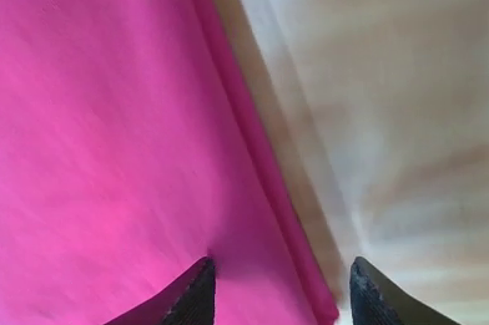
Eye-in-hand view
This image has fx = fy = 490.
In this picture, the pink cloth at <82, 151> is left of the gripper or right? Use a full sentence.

Compared with the jaws, the pink cloth at <82, 151> is off to the left.

